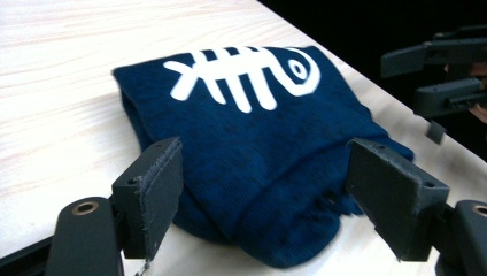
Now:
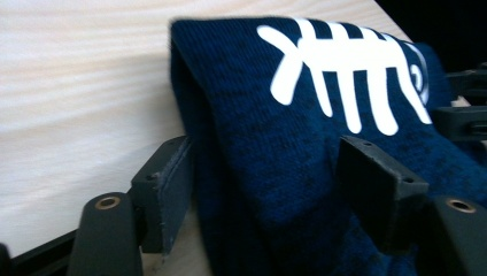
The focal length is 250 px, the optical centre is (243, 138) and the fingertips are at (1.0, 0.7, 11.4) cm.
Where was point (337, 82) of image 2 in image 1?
[226, 84]
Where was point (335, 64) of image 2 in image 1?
[223, 73]
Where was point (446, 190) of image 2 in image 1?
[307, 136]
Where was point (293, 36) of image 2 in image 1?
[189, 63]
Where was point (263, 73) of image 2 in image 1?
[166, 86]
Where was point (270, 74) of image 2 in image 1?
[171, 86]
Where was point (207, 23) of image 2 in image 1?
[133, 67]
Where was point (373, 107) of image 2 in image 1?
[257, 94]
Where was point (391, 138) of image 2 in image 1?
[273, 112]
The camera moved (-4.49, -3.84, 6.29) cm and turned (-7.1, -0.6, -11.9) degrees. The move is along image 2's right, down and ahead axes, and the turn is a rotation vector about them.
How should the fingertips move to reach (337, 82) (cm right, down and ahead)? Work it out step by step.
Same point in image 1: (226, 84)
Lens distortion: small
Without the rotation = (226, 84) rotated by (7.1, 0.6, 11.9) degrees = (243, 49)
Shift in x = 243 - 337 = -94 px
Pixels from centre = 243 - 243 = 0 px
Depth = (focal length * move right - pixels from centre * move ahead) / shift = (250 * (-4.49) - 0 * 6.29) / (-94) = (-1122.5 - 0) / (-94) = -1122.5 / (-94) = 11.9 cm
Right of the camera = (x - centre x) * depth / focal length = (337 - 243) * 11.9 / 250 = 4.5 cm
Down from the camera = (y - centre y) * depth / focal length = (82 - 138) * 11.9 / 250 = -2.7 cm
From the fingertips = (right, down, depth) - fingertips = (4.5, -2.7, 11.9) - (1.0, 0.7, 11.4) = (3.5, -3.4, 0.5) cm
Between the fingers? no
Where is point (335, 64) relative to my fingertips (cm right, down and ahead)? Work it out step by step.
Same point in image 1: (223, 73)
Lens distortion: small
Without the rotation = (223, 73) rotated by (7.1, 0.6, 11.9) degrees = (243, 36)
Shift in x = 243 - 335 = -92 px
Pixels from centre = 243 - 243 = 0 px
Depth = (focal length * move right - pixels from centre * move ahead) / shift = (250 * (-4.49) - 0 * 6.29) / (-92) = (-1122.5 - 0) / (-92) = -1122.5 / (-92) = 12.2 cm
Right of the camera = (x - centre x) * depth / focal length = (335 - 243) * 12.2 / 250 = 4.5 cm
Down from the camera = (y - centre y) * depth / focal length = (64 - 138) * 12.2 / 250 = -3.6 cm
From the fingertips = (right, down, depth) - fingertips = (4.5, -3.6, 12.2) - (1.0, 0.7, 11.4) = (3.5, -4.3, 0.8) cm
Between the fingers? no
